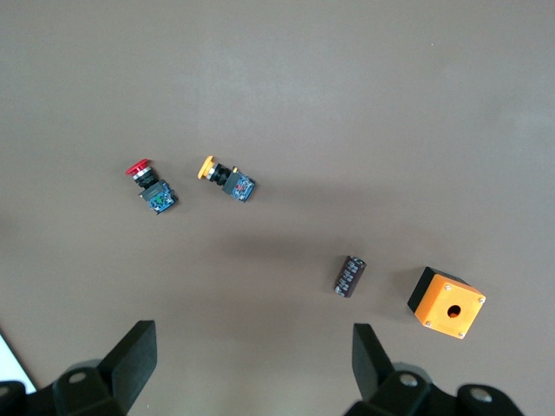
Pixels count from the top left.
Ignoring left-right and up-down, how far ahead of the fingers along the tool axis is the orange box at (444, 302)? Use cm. 32.4 centimeters.
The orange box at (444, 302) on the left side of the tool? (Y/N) N.
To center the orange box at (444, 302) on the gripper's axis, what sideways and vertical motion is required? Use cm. Right 26.2 centimeters; down 12.0 centimeters.
